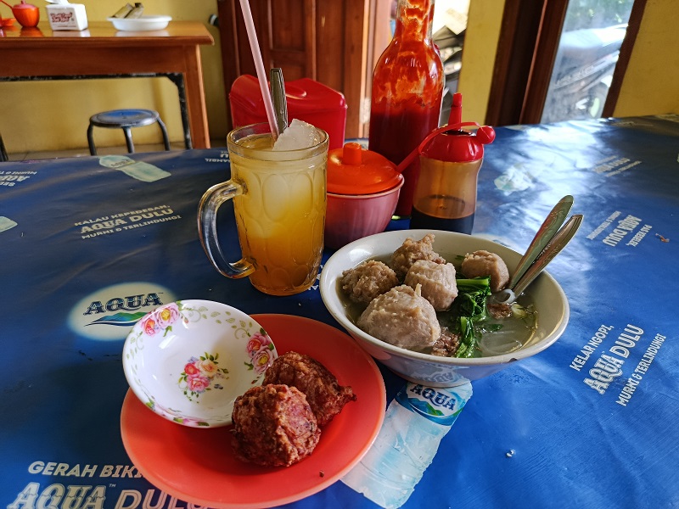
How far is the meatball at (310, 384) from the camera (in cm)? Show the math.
Endpoints: (273, 361), (341, 412)
Real span: about 4.9 cm
Apparent span = sqrt((341 - 273)^2 + (412 - 361)^2) = 85 px
Focal length: about 470 px
Distance from the camera = focal length * real span / apparent span = 470 * 4.9 / 85 = 27.1 cm
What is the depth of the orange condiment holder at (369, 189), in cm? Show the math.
Endpoints: (351, 142), (351, 242)
Real span: about 10.2 cm
Apparent span = 242 - 142 = 100 px
Distance from the camera = focal length * real span / apparent span = 470 * 10.2 / 100 = 47.9 cm
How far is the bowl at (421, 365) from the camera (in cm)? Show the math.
Endpoints: (323, 301), (569, 303)
Real span: about 17.4 cm
Apparent span = sqrt((569 - 323)^2 + (303 - 301)^2) = 246 px
Distance from the camera = focal length * real span / apparent span = 470 * 17.4 / 246 = 33.2 cm
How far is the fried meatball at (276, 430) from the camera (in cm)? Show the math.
Endpoints: (231, 430), (320, 429)
Real span: about 4.6 cm
Apparent span = sqrt((320 - 231)^2 + (430 - 429)^2) = 89 px
Distance from the camera = focal length * real span / apparent span = 470 * 4.6 / 89 = 24.3 cm
